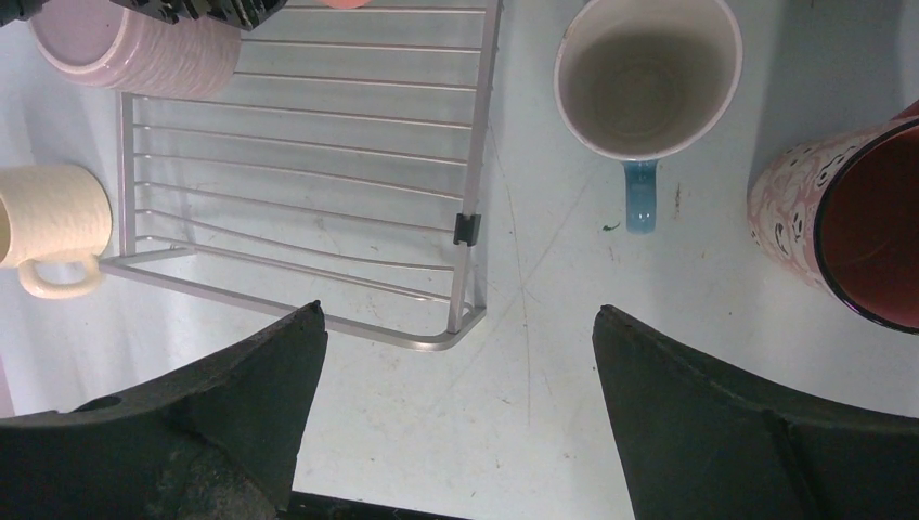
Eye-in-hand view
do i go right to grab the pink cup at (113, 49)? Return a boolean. false
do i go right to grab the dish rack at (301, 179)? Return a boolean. false
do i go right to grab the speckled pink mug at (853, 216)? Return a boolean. true
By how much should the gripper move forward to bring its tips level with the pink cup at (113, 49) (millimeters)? ~190 mm
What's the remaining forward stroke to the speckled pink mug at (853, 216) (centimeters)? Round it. ~11 cm
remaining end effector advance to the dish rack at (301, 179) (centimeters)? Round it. ~23 cm
